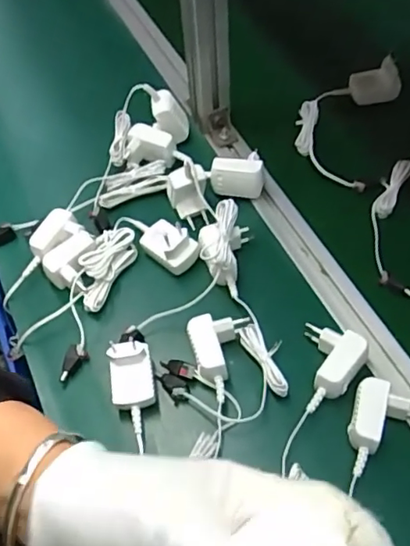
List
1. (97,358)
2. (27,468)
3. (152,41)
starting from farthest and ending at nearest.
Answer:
(152,41), (97,358), (27,468)

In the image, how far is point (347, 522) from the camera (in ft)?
0.681

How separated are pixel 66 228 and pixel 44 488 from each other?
1.372 ft

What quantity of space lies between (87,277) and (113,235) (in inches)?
2.34

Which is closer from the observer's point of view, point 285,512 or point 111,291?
point 285,512

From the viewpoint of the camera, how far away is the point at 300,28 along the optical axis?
1.508 meters

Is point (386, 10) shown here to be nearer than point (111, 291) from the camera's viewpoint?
No

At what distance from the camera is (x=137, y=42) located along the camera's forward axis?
916 millimetres

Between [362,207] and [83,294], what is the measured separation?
330mm

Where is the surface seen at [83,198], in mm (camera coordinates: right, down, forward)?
(-145, -88, 652)

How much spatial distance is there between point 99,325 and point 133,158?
0.232 m

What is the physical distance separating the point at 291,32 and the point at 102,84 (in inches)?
28.14

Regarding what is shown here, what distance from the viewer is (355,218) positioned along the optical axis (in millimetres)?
630

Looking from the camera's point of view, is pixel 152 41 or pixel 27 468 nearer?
pixel 27 468

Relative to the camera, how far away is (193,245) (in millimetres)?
584

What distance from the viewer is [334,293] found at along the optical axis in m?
0.579

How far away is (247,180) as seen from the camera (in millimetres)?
634

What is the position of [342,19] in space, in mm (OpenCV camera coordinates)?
(351, -646, 1437)

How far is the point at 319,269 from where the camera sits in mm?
597

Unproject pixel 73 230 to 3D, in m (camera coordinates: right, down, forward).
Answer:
(-0.144, -0.045, 0.598)

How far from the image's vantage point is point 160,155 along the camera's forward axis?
0.668m

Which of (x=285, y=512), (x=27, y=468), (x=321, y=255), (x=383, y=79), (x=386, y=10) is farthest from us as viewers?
(x=386, y=10)

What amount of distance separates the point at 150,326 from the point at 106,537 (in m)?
0.364
